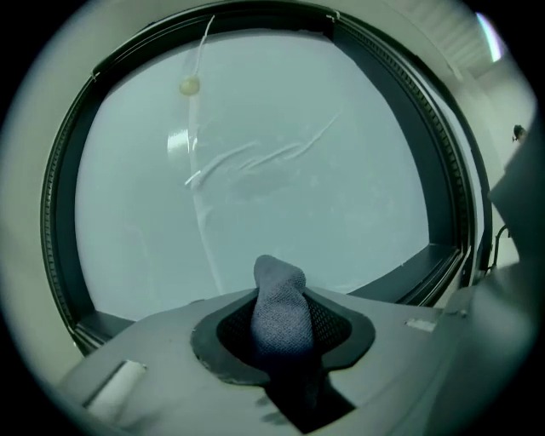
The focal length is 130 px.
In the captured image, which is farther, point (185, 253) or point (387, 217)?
point (387, 217)

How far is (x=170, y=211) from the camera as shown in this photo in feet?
0.42

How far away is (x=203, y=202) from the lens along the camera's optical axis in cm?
13.3

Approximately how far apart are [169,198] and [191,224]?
0.147 ft

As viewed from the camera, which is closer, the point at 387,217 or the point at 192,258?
the point at 192,258

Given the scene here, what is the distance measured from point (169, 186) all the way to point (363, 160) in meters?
0.26

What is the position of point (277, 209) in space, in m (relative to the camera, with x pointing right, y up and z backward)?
(0.003, 0.010, -0.139)

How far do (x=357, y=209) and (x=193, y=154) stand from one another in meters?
0.21

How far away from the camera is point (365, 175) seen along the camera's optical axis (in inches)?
5.92

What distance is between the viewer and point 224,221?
0.440 feet

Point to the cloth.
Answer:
(279, 302)

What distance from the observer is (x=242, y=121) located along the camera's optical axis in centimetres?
13.8

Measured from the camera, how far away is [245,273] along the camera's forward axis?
0.13 metres

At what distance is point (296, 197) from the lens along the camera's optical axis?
141 millimetres

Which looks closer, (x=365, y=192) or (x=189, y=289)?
(x=189, y=289)

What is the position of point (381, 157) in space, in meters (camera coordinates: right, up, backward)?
(0.168, 0.095, -0.155)

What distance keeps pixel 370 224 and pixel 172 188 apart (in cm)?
25.5

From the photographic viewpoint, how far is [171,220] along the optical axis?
5.07 inches
